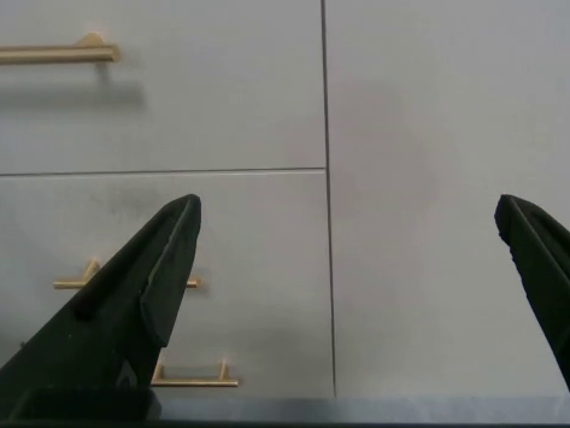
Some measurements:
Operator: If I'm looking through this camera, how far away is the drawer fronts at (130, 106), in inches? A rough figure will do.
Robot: 12 in.
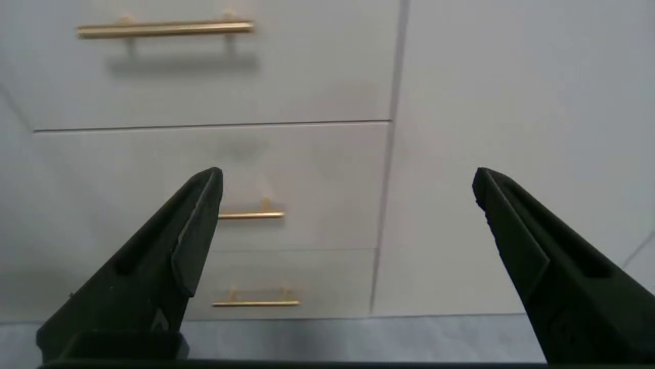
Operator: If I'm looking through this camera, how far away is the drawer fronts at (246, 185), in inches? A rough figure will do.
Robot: 17 in.
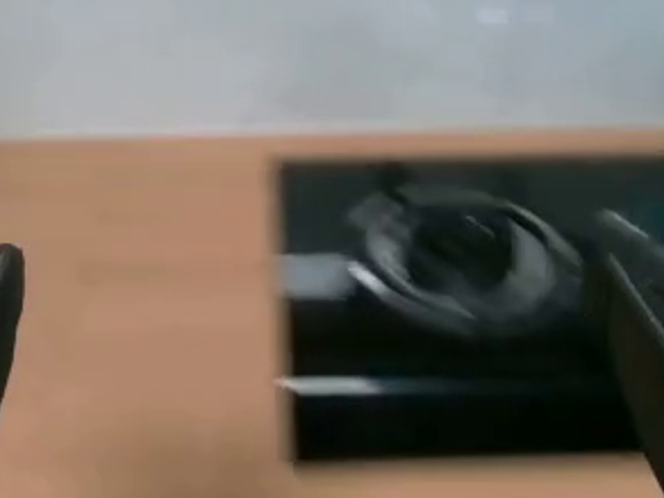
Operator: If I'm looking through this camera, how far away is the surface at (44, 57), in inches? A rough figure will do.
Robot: 33 in.
